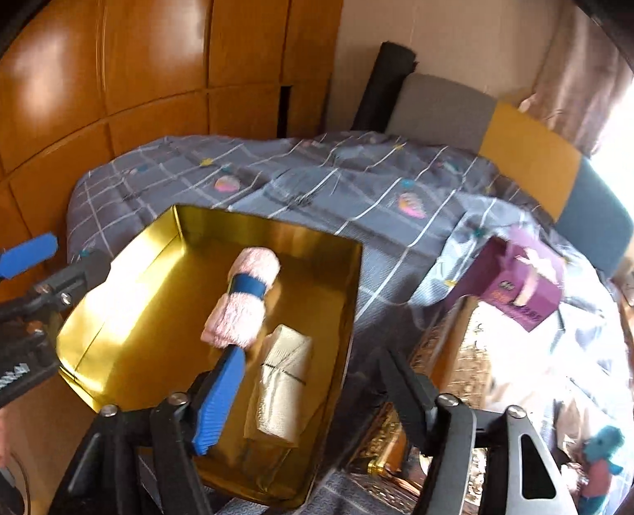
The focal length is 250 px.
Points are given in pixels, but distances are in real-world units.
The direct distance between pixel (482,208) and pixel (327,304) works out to 45.7 cm.
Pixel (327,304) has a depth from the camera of 28.5 cm.
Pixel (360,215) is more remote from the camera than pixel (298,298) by 15.1 cm.
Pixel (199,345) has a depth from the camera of 22.7 cm.
